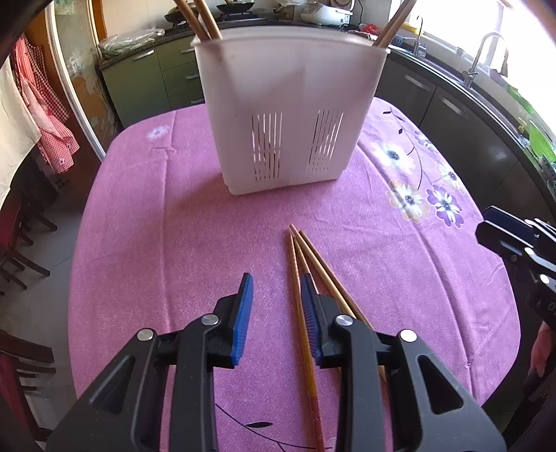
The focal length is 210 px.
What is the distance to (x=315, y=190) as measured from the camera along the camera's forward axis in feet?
0.756

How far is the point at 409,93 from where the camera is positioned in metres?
0.616

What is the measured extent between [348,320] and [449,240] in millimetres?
226

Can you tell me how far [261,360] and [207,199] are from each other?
6.54 inches

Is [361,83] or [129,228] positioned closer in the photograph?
[361,83]

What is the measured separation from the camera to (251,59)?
0.330ft

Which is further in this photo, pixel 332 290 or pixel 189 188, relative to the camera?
pixel 189 188

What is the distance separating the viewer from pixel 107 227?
0.654ft

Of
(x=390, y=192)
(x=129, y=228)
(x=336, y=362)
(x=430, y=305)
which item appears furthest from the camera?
(x=390, y=192)

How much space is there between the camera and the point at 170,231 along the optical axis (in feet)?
0.655

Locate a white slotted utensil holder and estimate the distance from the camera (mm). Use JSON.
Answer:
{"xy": [288, 114], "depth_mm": 147}

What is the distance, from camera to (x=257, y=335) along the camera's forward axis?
0.507ft

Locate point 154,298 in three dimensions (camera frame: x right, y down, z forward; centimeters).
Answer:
(-11.0, 6.4, 16.4)

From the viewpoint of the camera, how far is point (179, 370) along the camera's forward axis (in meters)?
0.051

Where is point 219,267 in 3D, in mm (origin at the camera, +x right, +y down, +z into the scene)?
(-51, 35, 183)

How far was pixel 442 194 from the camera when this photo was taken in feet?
0.788

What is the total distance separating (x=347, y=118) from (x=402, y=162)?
16.4cm

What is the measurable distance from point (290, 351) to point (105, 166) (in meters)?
0.366
